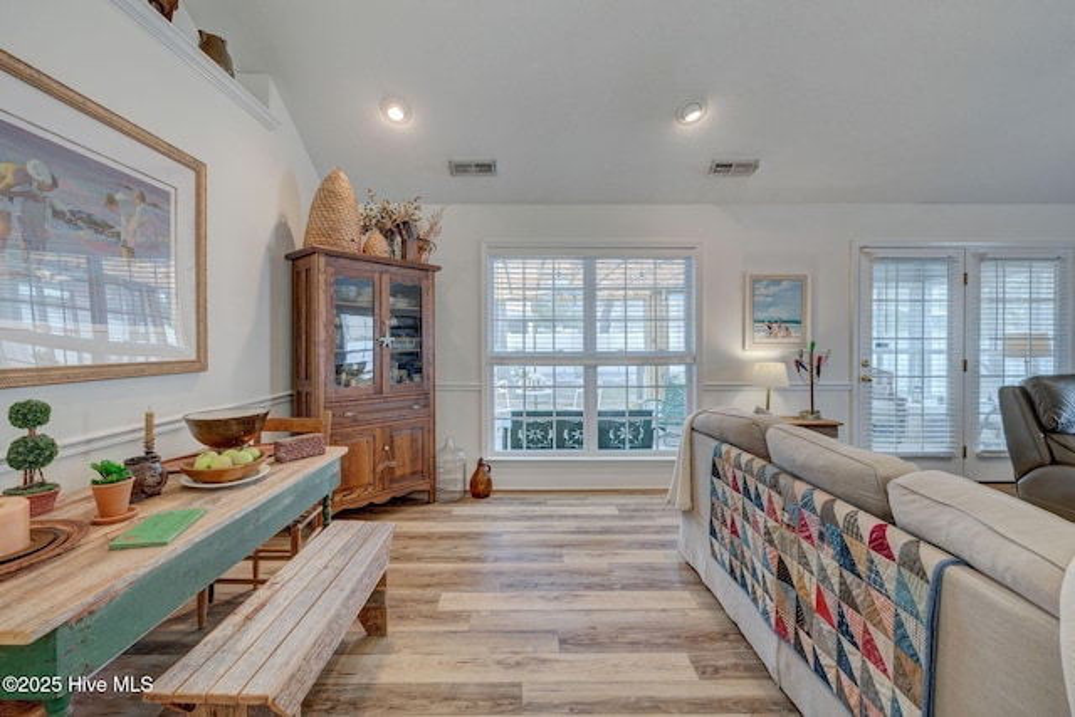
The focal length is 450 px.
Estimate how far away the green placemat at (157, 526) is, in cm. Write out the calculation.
Endpoints: (117, 550), (203, 508)
Real size ≈ 24.7 cm
Size in pixels = √((203 − 117)² + (550 − 508)²) = 96 px
Depth = focal length × real size ÷ size in pixels = 450 × 24.7 ÷ 96 = 115.8 cm
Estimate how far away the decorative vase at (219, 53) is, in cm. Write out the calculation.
Endpoints: (199, 29), (233, 77)
Real size ≈ 31.8 cm
Size in pixels = √((233 − 199)² + (77 − 29)²) = 59 px
Depth = focal length × real size ÷ size in pixels = 450 × 31.8 ÷ 59 = 242.5 cm
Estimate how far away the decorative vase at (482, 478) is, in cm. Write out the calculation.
Endpoints: (480, 457), (480, 499)
Real size ≈ 33.7 cm
Size in pixels = 499 − 457 = 42 px
Depth = focal length × real size ÷ size in pixels = 450 × 33.7 ÷ 42 = 361.1 cm
